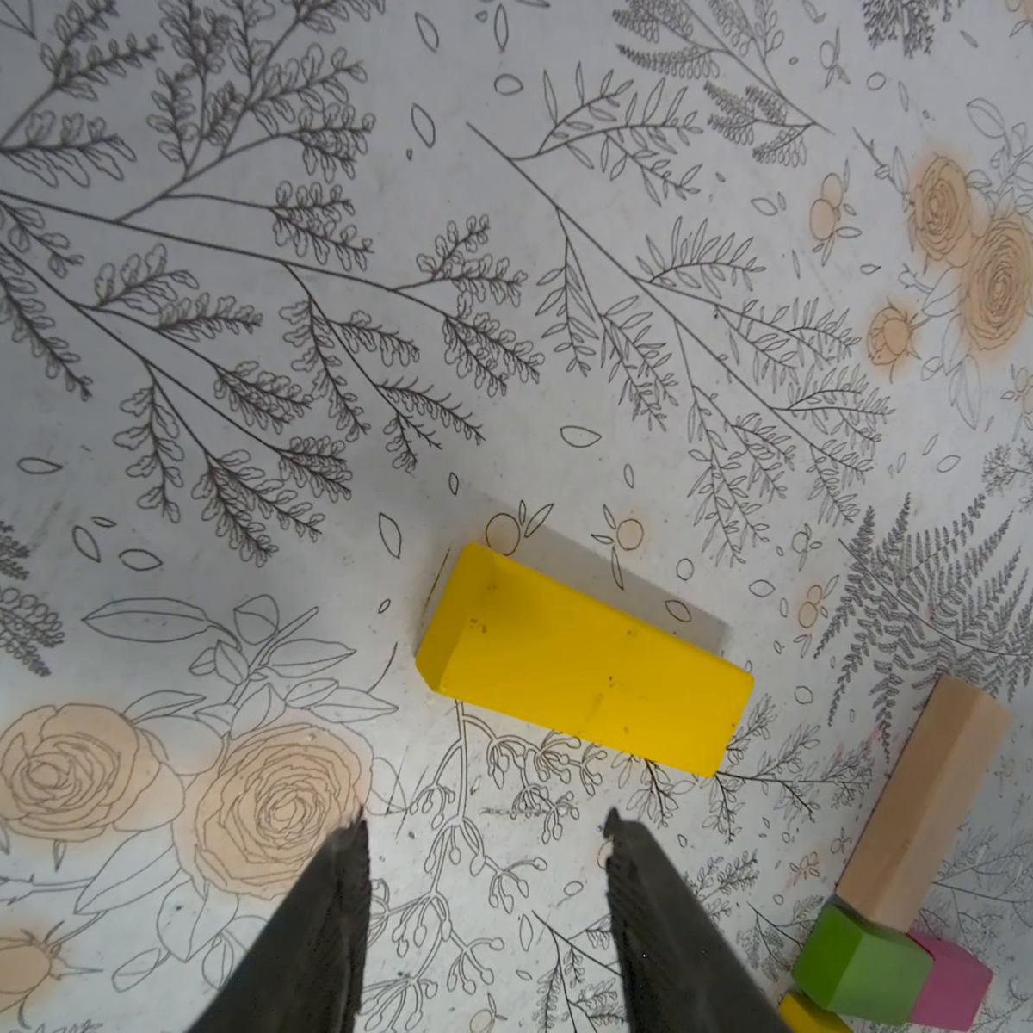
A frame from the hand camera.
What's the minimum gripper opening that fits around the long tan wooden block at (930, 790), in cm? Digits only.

3.0

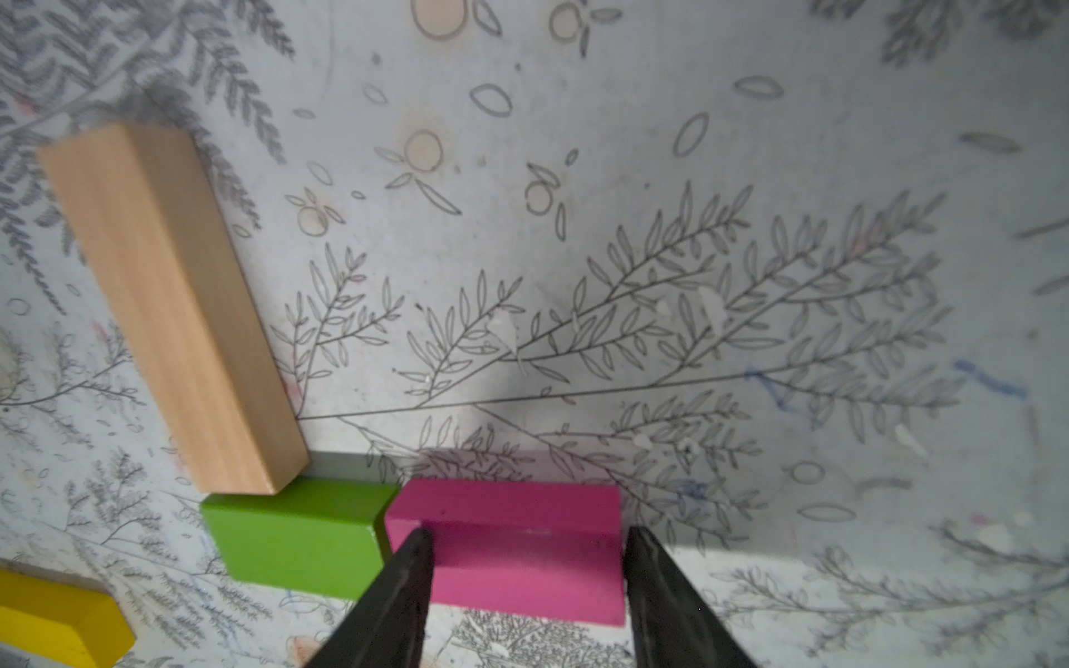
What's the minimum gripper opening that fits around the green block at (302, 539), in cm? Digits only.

3.2

